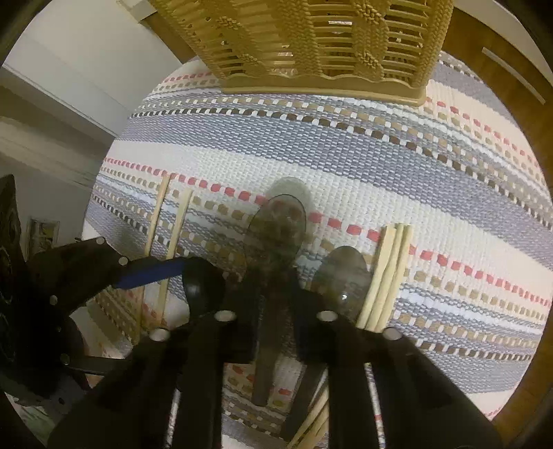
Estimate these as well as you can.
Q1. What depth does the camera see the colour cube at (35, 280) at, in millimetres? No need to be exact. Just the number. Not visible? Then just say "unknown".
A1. unknown

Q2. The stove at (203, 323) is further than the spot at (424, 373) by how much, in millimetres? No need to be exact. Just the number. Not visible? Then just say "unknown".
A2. unknown

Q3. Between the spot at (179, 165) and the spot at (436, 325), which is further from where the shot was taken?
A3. spot at (179, 165)

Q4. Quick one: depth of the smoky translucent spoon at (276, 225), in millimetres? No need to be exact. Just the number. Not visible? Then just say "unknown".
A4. 186

